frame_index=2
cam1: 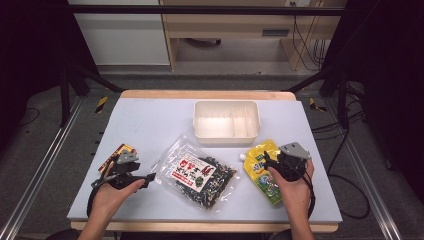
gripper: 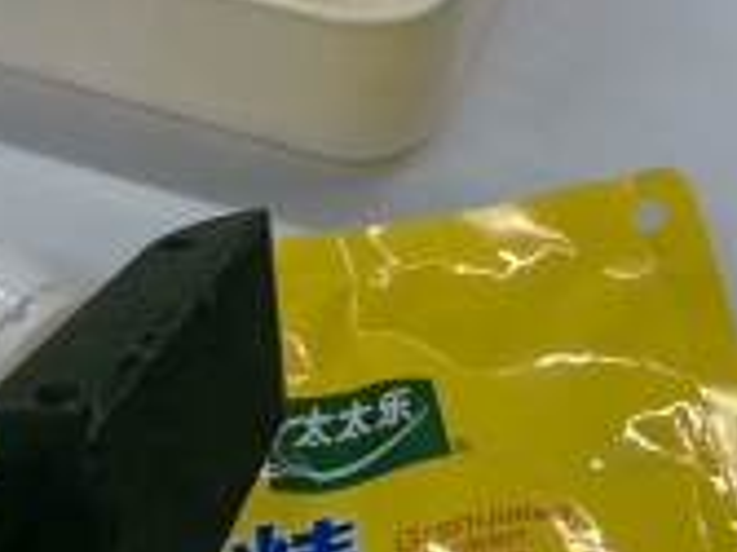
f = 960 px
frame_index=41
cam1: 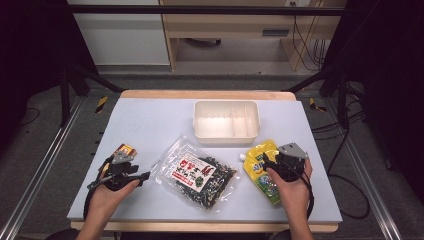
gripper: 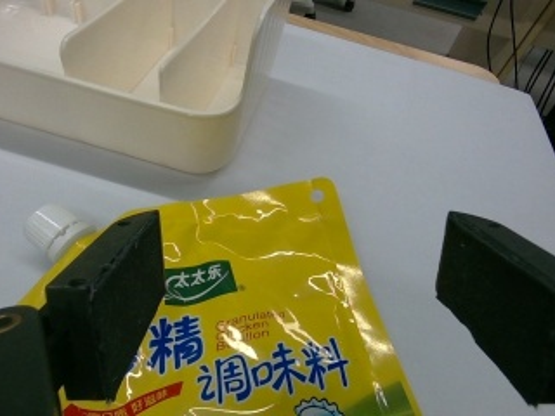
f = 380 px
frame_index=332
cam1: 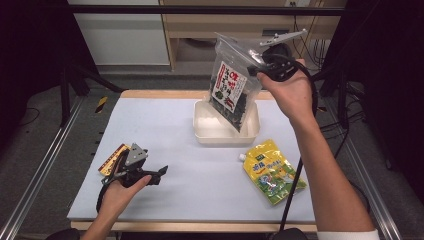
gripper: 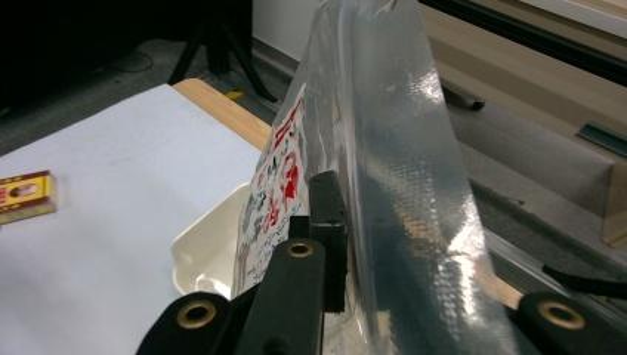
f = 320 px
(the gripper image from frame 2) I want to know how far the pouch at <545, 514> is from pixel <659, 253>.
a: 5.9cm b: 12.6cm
a
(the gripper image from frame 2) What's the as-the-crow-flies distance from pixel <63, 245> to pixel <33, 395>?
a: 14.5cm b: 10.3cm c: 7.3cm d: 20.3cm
a
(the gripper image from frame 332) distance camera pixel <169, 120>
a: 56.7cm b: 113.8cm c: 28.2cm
a
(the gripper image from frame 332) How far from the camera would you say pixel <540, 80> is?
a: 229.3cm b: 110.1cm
b
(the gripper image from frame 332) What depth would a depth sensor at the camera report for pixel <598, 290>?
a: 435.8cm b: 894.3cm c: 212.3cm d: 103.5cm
d
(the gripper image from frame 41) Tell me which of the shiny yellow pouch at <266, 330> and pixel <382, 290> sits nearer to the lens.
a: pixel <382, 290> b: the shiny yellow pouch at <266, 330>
b
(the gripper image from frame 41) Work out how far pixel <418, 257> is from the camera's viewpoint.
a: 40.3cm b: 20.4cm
b
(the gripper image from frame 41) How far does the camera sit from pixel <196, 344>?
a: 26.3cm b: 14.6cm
b
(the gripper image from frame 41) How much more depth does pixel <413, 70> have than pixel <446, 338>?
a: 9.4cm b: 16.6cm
b
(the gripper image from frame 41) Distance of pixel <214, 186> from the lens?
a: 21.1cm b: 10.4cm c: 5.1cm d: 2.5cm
a
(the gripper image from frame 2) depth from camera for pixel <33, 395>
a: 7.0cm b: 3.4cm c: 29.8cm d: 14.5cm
a
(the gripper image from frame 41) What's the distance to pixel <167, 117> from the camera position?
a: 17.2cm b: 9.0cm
a
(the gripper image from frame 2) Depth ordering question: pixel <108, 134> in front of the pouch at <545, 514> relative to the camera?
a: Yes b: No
b
